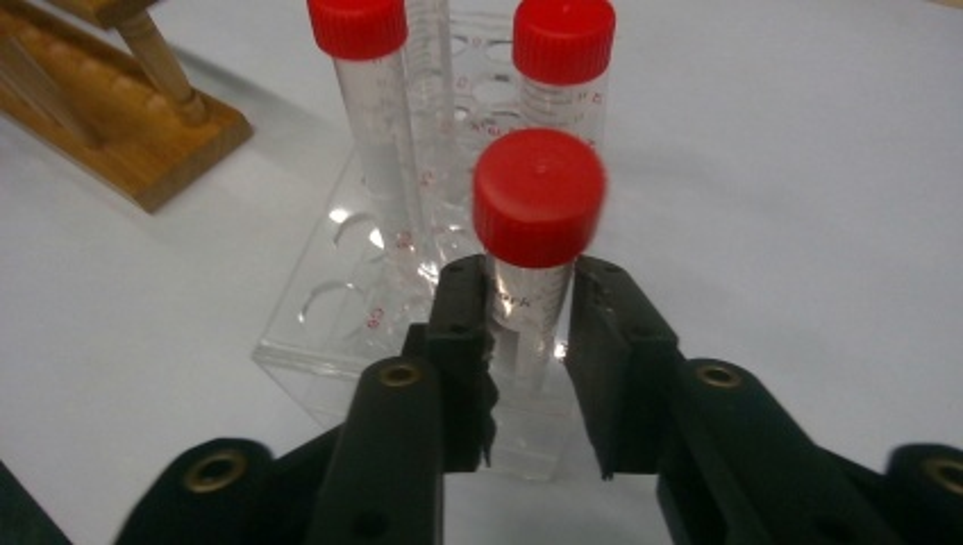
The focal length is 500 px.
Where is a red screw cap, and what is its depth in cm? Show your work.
Pixel: (564, 28)
Opposite edges: (514, 42), (612, 42)
Size in pixels = 612 - 514 = 98 px
Actual size ~ 2.0 cm
Distance from the camera = focal length * actual size / size in pixels = 500 * 2.0 / 98 = 10.2 cm
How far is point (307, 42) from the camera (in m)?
0.313
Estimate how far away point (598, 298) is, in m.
0.086
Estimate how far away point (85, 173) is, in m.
0.253
